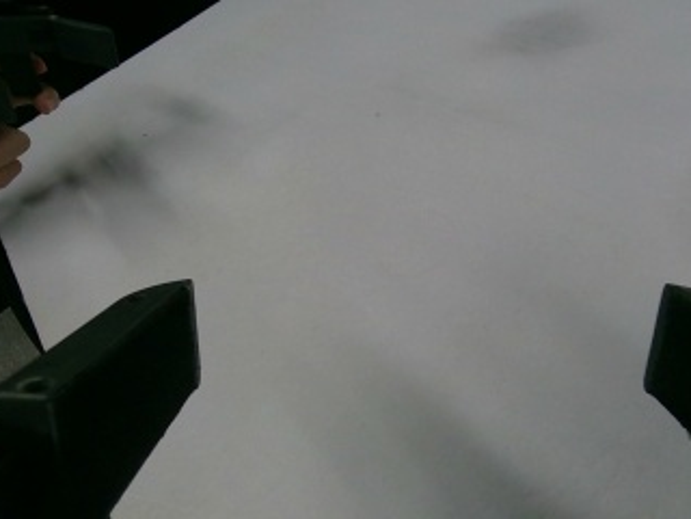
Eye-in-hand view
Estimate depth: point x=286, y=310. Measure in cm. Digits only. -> 22.5
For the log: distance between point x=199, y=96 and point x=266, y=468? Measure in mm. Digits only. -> 331
